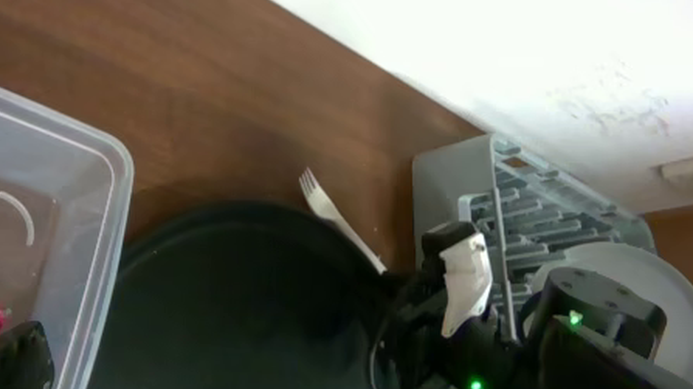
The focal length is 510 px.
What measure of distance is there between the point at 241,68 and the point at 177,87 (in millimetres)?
74

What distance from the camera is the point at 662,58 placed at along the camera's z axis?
0.60 meters

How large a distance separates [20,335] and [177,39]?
0.38m

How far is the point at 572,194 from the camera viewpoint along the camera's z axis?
0.72 metres

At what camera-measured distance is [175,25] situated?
42.0 centimetres

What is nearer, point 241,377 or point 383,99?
point 241,377

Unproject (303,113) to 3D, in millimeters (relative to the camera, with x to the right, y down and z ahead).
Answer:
(-45, -82, 508)

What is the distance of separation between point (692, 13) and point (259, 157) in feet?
1.50

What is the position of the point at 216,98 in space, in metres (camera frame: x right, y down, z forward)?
(-0.116, -0.085, 0.435)

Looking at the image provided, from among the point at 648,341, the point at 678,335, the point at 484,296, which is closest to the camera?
the point at 648,341

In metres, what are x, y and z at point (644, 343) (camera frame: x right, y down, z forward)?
(0.178, 0.089, 0.324)

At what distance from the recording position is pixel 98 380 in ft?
1.03

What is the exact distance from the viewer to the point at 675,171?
2.846ft

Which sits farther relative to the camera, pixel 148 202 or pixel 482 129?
pixel 482 129

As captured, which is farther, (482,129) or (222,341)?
(482,129)

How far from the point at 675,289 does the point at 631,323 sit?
0.35m

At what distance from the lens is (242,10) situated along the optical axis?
1.576 ft

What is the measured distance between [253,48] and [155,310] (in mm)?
263

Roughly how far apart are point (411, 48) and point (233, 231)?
321mm

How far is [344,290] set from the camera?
0.48 metres

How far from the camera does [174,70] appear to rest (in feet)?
1.34

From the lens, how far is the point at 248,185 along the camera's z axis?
43.8 centimetres

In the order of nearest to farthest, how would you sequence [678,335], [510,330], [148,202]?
[148,202] < [510,330] < [678,335]
